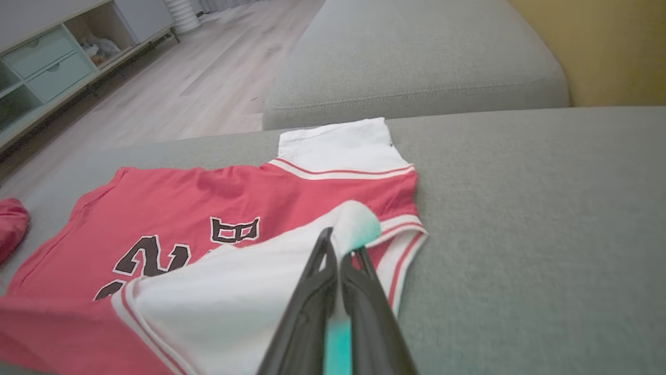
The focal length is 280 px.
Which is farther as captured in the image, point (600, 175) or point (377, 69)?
point (377, 69)

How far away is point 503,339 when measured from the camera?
15.3 cm

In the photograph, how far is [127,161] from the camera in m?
0.44

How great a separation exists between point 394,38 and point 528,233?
0.50 meters

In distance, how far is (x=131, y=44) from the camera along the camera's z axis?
7.460ft

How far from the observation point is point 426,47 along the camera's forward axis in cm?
53.0

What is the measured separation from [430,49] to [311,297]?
0.56m

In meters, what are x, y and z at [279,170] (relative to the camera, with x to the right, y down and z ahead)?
(-0.056, -0.018, 0.293)

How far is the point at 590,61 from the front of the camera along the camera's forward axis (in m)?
0.42

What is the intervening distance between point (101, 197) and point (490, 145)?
0.47 m

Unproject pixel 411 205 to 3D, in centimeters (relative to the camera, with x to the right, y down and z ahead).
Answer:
(6.5, 1.5, 22.5)

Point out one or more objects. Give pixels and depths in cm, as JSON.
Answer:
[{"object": "low cabinet", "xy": [44, 62], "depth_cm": 164.5}, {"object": "pale wooden floor", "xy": [201, 85], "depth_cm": 173.9}]

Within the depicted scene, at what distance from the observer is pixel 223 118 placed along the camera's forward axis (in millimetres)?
1349

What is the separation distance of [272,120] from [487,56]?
400 mm

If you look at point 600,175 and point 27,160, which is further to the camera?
point 27,160

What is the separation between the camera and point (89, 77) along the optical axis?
6.110ft

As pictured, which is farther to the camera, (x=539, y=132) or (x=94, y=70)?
(x=94, y=70)

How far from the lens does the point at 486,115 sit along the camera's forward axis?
328mm
